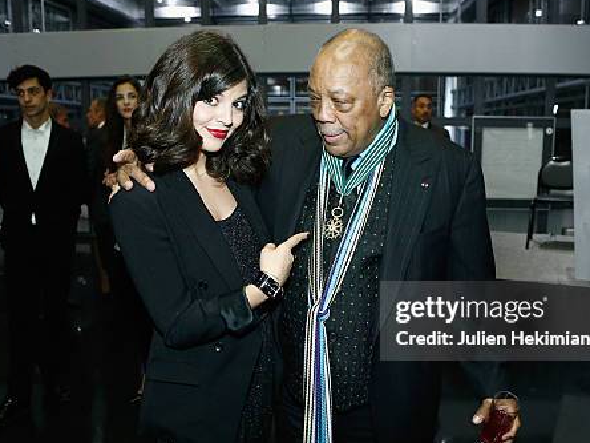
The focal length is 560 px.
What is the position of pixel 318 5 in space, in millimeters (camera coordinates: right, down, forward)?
(640, -5894, 15466)

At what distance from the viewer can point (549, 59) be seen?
7.23m

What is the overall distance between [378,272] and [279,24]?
679cm

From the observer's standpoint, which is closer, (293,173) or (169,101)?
(169,101)

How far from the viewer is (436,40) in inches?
288

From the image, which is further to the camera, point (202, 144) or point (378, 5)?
point (378, 5)

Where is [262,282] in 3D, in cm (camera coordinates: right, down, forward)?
(-7, 14, 125)

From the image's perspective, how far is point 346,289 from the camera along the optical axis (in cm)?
139

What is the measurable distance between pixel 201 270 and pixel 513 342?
3094mm

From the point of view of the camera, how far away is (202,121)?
1310 millimetres

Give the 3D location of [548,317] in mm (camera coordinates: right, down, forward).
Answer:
(1882, 711, 4126)

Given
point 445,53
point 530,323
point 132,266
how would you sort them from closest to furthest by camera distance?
point 132,266 → point 530,323 → point 445,53

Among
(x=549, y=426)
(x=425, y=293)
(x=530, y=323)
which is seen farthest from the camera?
(x=530, y=323)

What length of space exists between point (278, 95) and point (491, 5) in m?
6.77

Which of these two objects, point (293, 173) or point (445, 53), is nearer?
point (293, 173)

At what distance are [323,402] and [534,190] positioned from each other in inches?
271

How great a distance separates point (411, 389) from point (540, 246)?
4.43 metres

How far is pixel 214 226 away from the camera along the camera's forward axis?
1303 mm

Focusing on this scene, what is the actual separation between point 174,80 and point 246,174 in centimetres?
32

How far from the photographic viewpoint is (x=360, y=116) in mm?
1380

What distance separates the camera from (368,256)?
54.5 inches

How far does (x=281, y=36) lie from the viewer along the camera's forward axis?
7.53 m

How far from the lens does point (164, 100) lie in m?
1.27
